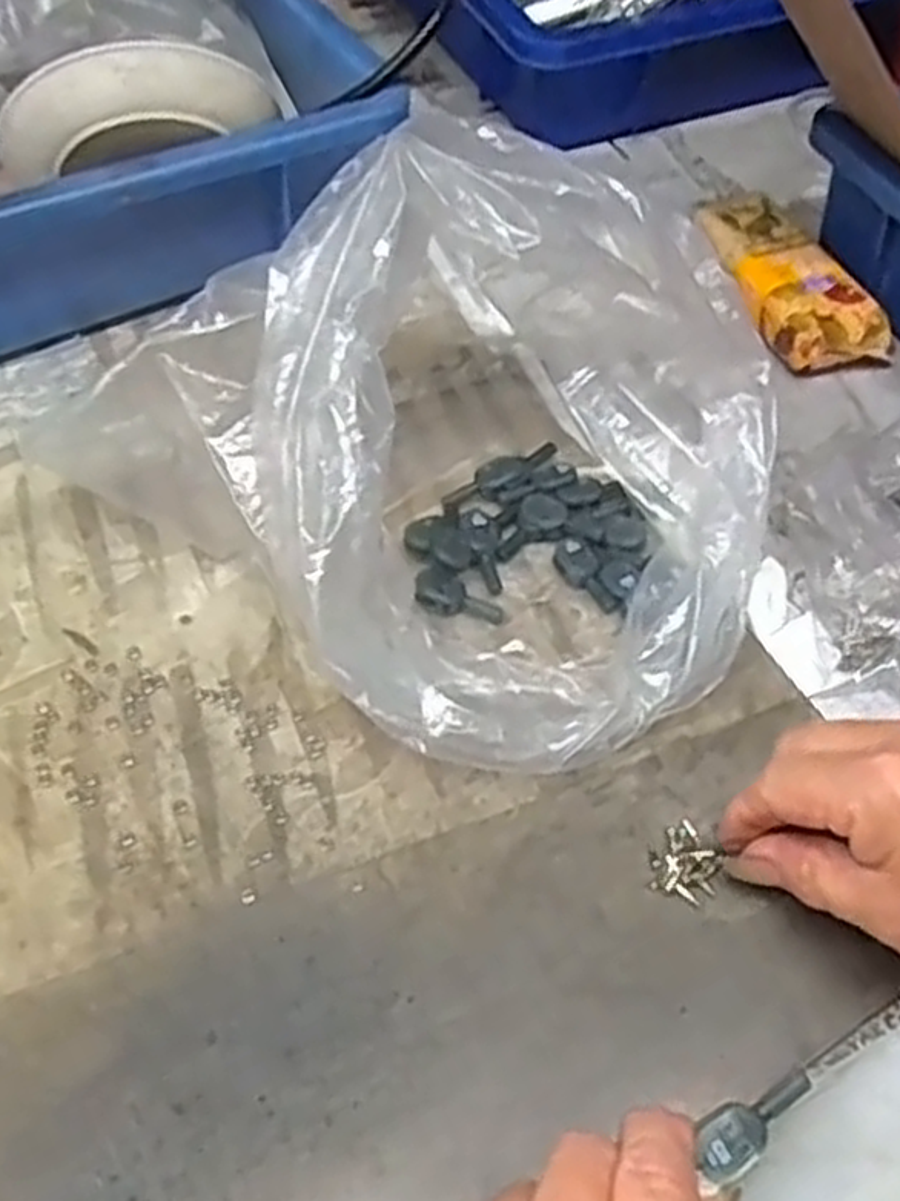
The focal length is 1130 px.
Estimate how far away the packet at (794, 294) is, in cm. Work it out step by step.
Edges: (718, 199), (885, 365)
Real span ≈ 11.3 cm
Span in pixels = √((885 − 718)² + (365 − 199)²) = 235 px
Depth = focal length × real span / span in pixels = 1130 × 11.3 / 235 = 54.3 cm
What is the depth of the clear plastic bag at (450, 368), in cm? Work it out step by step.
Edges: (484, 117), (484, 766)
Real span ≈ 23.4 cm
Span in pixels = 766 − 117 = 649 px
Depth = focal length × real span / span in pixels = 1130 × 23.4 / 649 = 40.7 cm
